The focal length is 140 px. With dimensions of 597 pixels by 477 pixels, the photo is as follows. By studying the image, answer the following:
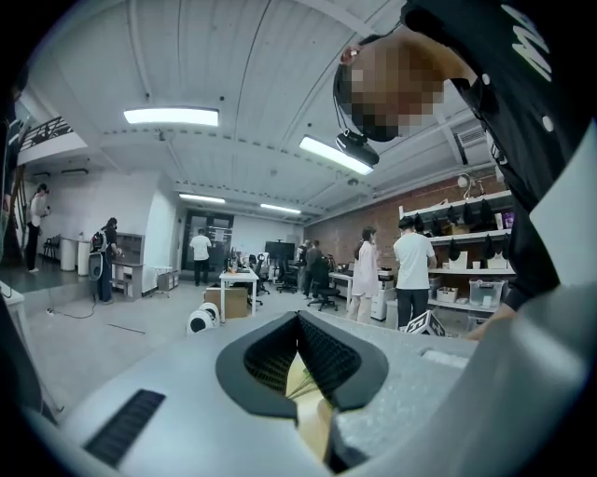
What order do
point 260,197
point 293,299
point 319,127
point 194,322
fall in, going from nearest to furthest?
point 194,322, point 319,127, point 293,299, point 260,197

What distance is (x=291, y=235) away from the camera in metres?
5.771

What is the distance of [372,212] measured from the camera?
318.7 cm

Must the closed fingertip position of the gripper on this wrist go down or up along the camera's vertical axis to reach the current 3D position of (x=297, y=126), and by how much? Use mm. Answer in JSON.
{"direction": "up", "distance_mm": 1657}

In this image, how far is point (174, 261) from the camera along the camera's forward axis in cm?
384.7

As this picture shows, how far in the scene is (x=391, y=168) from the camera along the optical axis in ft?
7.430

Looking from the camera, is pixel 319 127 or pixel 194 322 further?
pixel 319 127

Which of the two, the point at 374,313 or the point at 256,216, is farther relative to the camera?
the point at 256,216

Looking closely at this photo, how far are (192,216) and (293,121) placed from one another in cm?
509.4

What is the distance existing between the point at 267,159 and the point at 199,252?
3.391 metres

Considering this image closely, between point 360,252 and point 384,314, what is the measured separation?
1.651 m

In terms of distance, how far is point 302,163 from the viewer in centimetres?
238.6

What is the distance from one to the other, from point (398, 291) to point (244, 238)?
496.6 cm

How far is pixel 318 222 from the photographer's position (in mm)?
5315

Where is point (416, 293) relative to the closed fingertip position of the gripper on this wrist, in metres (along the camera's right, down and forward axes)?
(1.303, 0.538, 1.106)

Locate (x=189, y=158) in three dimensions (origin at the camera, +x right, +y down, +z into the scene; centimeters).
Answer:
(-218.1, -166.5, 222.8)

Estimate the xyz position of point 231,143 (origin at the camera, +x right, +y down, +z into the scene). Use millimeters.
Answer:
(-1040, -1560, 1876)

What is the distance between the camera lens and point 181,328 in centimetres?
149.8

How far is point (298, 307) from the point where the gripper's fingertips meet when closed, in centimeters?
323.3

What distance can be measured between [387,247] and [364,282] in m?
1.754

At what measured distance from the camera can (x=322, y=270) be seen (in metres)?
3.314

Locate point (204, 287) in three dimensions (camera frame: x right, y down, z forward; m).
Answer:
(-2.829, 1.459, 3.770)

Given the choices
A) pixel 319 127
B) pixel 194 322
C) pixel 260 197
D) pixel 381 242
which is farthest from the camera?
pixel 260 197

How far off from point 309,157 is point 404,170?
190.4 cm

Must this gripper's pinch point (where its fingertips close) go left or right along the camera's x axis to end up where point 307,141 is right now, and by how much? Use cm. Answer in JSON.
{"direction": "right", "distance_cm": 12.0}

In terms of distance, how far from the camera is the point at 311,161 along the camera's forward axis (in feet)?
8.021

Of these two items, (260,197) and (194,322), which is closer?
(194,322)
